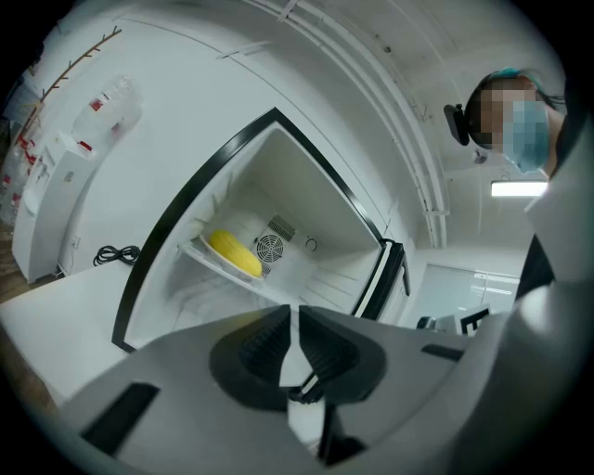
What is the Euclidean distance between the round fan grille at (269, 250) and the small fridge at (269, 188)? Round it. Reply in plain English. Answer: The estimated distance from the small fridge at (269, 188) to the round fan grille at (269, 250) is 0.17 meters.
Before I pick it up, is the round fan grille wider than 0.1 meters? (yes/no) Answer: No.
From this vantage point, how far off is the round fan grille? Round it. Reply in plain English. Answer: The round fan grille sits 0.40 meters from the camera.
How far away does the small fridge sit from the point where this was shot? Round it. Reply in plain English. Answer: The small fridge is at a depth of 0.37 meters.
